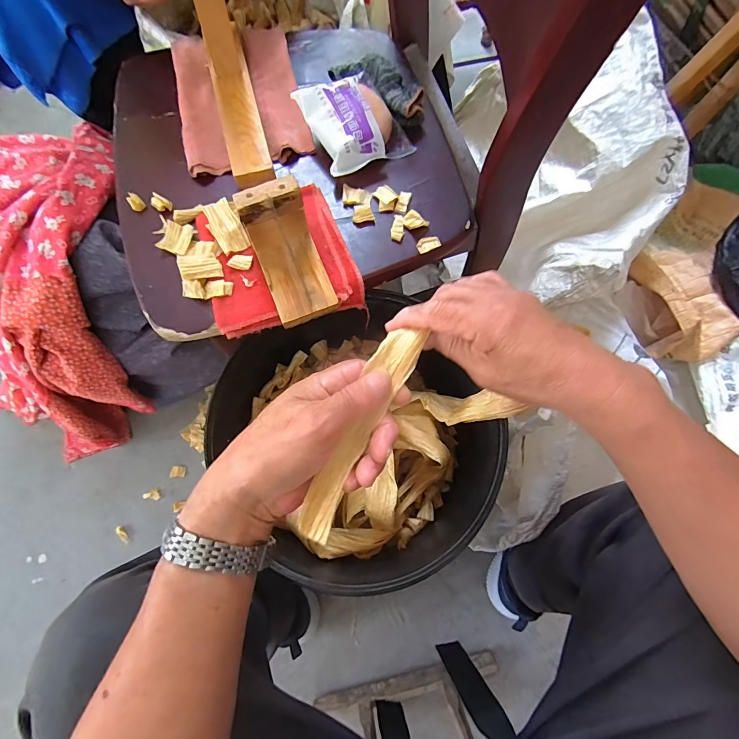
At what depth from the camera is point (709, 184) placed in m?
0.89

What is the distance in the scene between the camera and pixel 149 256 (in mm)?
411

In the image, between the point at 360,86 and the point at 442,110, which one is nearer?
the point at 360,86

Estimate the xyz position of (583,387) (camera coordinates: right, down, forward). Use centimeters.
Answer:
(13.3, 1.1, 23.3)

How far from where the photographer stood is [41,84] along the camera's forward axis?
1.841ft

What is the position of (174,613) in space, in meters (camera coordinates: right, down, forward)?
(-0.110, 0.138, 0.212)

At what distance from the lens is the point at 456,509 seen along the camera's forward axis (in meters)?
0.54

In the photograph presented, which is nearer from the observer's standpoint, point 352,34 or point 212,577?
point 212,577

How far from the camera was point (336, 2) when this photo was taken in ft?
1.89

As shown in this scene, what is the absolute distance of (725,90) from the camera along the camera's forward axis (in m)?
0.68

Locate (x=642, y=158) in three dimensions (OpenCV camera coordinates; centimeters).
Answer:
(48.1, -37.1, 66.0)

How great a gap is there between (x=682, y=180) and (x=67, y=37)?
99.2 centimetres

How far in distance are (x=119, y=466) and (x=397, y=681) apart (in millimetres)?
658

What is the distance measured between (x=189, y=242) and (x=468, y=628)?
2.509 ft

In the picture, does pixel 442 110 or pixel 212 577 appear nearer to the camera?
pixel 212 577

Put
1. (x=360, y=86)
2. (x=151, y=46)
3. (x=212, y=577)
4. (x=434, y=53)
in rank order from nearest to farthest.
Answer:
1. (x=212, y=577)
2. (x=360, y=86)
3. (x=151, y=46)
4. (x=434, y=53)

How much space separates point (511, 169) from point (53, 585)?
3.300 feet

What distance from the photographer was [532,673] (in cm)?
65.8

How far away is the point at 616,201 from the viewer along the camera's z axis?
2.338 ft

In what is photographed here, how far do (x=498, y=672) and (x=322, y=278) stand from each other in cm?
71.9

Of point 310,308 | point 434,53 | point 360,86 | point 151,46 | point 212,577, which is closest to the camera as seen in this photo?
point 212,577

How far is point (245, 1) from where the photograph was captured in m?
0.63

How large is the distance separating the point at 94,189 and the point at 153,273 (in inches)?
10.56
